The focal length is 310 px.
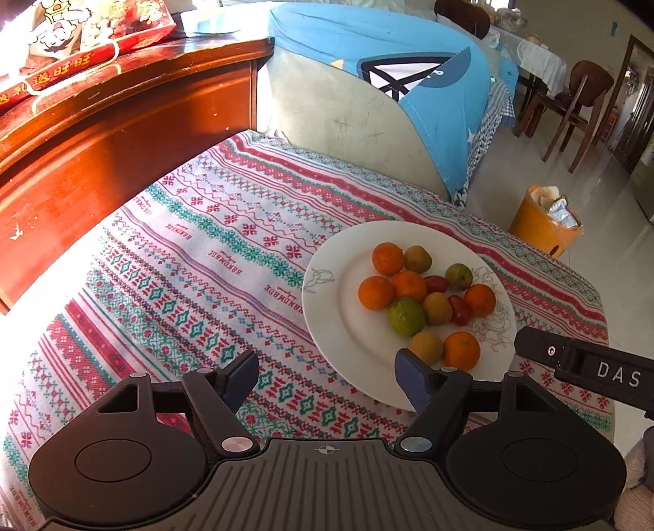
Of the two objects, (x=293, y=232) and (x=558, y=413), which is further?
(x=293, y=232)

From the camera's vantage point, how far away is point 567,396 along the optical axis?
0.702ft

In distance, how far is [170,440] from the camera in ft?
0.19

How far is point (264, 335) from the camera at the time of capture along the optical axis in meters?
0.23

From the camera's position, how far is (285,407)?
7.93 inches

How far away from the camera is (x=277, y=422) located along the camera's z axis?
0.19 metres

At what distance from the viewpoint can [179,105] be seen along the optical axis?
286mm

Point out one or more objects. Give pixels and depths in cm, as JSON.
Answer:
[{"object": "blue cushion", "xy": [408, 77], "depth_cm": 28.5}, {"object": "white plate", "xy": [335, 326], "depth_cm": 23.5}, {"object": "patterned tablecloth", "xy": [184, 253], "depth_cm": 27.0}, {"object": "red-brown wooden cabinet", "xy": [102, 135], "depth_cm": 21.9}, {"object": "orange bin", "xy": [543, 229], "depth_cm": 60.5}, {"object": "green citrus", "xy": [405, 316], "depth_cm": 22.6}]

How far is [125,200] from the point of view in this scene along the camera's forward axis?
0.29m

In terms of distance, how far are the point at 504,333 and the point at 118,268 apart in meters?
0.37

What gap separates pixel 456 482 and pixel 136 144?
0.38m

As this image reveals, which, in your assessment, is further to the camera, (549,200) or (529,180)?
(529,180)

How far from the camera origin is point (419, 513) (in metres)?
0.04

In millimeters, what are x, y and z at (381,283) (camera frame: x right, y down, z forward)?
(43, 0, 244)

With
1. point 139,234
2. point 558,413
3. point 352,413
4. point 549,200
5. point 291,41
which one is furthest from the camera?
point 549,200

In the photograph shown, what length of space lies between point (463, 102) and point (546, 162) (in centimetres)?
190.5

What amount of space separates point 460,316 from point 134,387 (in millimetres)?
241

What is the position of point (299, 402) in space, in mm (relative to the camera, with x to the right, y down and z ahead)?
(-21, 85, 205)
